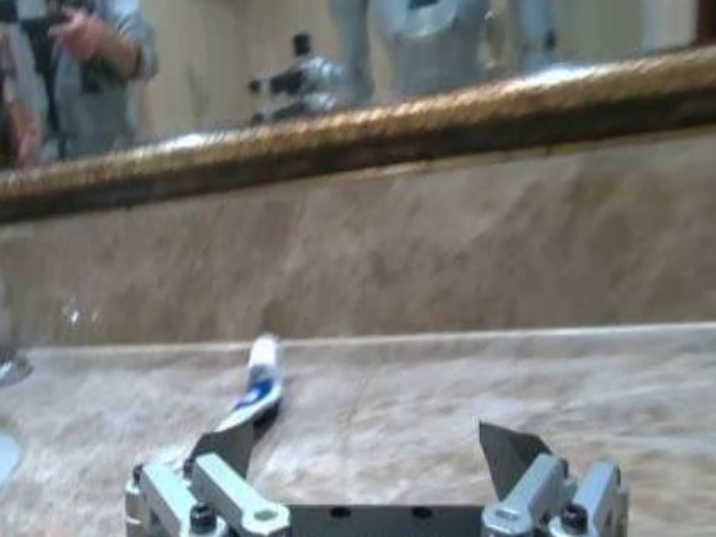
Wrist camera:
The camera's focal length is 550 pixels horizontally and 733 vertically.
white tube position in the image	column 257, row 376
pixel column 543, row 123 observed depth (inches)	19.5
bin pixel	not in view
